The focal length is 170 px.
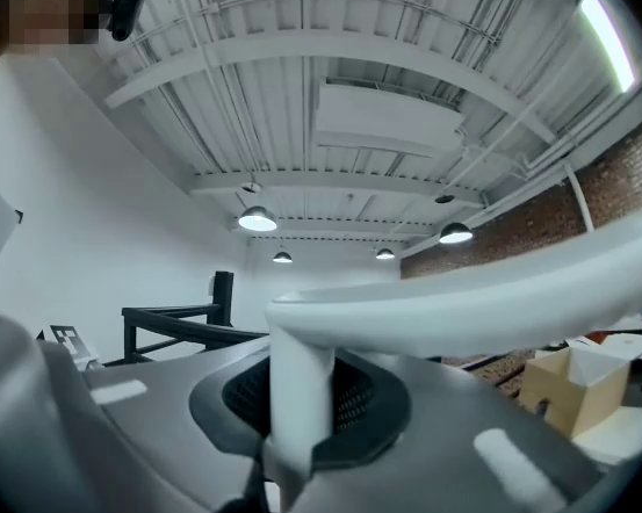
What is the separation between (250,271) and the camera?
579.9 centimetres

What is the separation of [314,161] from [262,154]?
0.772 m

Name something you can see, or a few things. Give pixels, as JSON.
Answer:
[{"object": "crossbar grip", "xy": [485, 293]}]

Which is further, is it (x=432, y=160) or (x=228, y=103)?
(x=432, y=160)

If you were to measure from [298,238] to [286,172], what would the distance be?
3698 mm

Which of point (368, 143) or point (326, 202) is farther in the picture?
point (326, 202)

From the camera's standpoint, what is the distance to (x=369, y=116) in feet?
4.422

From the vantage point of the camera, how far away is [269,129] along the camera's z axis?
181.6 centimetres

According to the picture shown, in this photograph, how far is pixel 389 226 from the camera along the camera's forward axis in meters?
4.690

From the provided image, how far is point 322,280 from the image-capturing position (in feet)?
19.771

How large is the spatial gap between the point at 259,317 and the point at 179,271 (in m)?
3.560

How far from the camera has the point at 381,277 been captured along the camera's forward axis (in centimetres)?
626.2

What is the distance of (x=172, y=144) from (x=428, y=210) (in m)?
5.291

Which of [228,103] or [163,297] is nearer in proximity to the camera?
[228,103]

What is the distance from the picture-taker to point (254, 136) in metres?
1.895

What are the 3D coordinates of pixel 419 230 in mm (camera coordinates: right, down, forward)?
(2895, -737, 4780)

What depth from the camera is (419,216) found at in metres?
4.261

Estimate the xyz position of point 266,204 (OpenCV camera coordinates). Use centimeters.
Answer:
(-123.6, -117.7, 376.0)
